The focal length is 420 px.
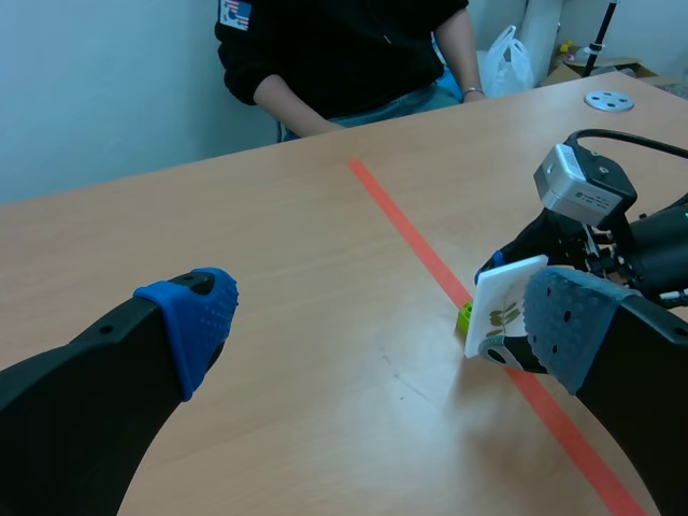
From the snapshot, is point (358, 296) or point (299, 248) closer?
point (358, 296)

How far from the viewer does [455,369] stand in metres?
0.360

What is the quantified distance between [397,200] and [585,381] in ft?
1.471

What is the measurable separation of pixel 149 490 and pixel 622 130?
757mm

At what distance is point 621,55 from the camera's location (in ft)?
7.324

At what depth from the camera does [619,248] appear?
269 mm

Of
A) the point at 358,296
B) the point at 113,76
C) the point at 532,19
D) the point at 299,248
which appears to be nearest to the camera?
the point at 358,296

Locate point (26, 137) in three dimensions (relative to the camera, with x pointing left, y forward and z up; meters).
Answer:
(0.626, 0.815, 0.252)

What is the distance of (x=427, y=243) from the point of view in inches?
18.66

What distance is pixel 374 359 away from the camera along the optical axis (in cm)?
36.9

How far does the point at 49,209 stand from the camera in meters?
0.543

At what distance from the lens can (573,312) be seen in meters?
0.098

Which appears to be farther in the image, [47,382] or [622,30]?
[622,30]

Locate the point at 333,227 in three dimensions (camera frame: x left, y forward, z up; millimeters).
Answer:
(16, 499, 46)

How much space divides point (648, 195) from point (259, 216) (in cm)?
48.7

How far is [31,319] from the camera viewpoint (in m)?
0.412

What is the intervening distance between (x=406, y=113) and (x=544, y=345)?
987 millimetres

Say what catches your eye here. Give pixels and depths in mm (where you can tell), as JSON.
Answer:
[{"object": "dark green leaf", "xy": [501, 315], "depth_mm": 325}, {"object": "lime-green block", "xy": [463, 315]}]
